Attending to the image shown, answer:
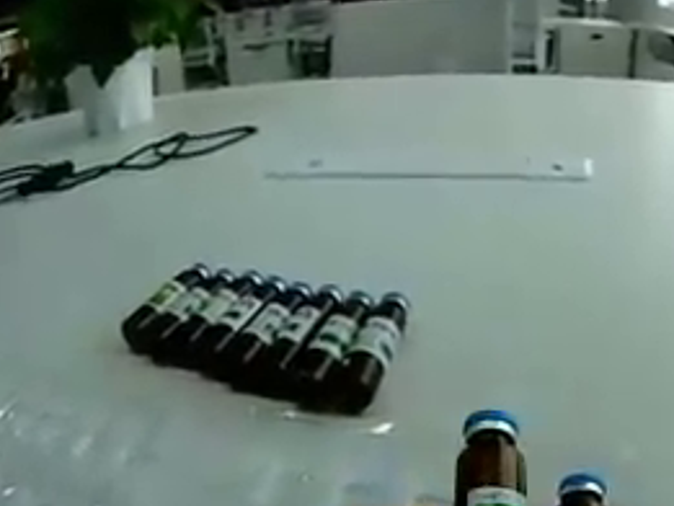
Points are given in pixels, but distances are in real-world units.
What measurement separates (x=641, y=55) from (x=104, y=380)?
272.8cm

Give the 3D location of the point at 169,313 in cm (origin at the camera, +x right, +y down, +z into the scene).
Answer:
(-9.0, 3.1, 28.0)

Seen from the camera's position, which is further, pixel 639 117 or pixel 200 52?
pixel 200 52

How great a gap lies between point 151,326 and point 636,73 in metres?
2.714

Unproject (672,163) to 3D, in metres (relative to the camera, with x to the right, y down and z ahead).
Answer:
(0.307, -0.087, 0.435)

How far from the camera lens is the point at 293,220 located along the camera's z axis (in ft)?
1.353

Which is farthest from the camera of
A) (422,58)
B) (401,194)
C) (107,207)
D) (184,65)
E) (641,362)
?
(184,65)

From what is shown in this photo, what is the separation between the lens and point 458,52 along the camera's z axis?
1.257 meters

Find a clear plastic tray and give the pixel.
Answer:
(86,491)

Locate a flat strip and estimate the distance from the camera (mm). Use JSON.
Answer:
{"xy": [429, 169], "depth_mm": 480}

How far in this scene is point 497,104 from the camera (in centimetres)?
70.8

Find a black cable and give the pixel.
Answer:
(112, 161)

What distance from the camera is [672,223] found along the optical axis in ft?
1.063

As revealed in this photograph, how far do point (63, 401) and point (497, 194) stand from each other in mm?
334

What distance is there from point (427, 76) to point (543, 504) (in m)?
0.943

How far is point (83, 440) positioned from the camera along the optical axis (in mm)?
223

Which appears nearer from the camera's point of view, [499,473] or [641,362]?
[499,473]

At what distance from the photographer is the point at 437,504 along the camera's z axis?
0.167 meters

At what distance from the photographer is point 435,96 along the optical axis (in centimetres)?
79.4

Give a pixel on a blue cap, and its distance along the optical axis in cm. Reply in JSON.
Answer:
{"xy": [489, 419], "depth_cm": 12.7}

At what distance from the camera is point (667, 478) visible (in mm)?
151

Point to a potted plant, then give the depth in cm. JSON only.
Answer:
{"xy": [104, 27], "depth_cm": 78.2}
